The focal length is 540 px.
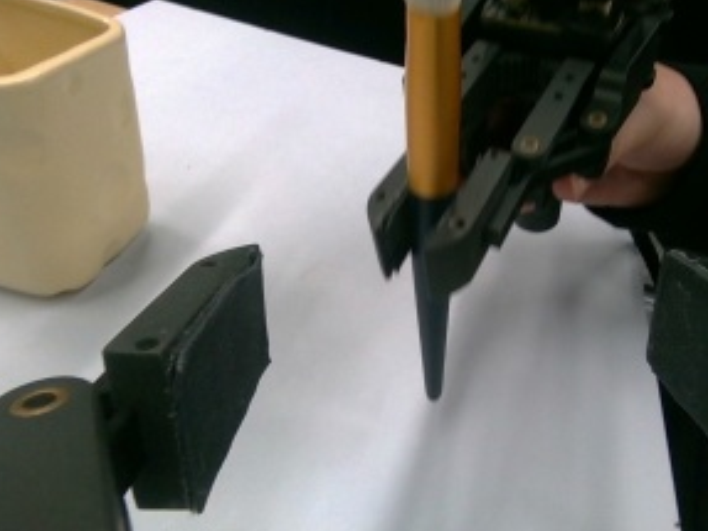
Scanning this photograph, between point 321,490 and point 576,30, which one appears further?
point 321,490

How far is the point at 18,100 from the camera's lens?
0.20 metres

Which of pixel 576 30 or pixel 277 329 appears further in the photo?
pixel 277 329

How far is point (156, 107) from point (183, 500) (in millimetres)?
391

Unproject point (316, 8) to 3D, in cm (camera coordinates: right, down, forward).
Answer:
(-4.7, -34.0, 72.0)

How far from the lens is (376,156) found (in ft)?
1.32

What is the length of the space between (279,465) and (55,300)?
0.458 ft

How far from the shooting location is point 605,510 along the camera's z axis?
0.719 feet

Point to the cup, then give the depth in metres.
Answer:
[3, 137], 0.208 metres

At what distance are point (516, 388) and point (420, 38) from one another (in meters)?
0.20

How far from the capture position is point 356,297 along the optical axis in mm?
296

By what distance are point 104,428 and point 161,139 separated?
35.2cm

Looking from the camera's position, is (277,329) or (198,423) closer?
(198,423)

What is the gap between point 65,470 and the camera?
0.186 feet

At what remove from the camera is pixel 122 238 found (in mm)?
286

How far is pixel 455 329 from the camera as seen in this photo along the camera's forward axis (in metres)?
0.29

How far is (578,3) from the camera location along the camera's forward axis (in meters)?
0.17

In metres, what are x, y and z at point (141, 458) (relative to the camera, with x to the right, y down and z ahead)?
(-0.028, 0.025, 0.072)
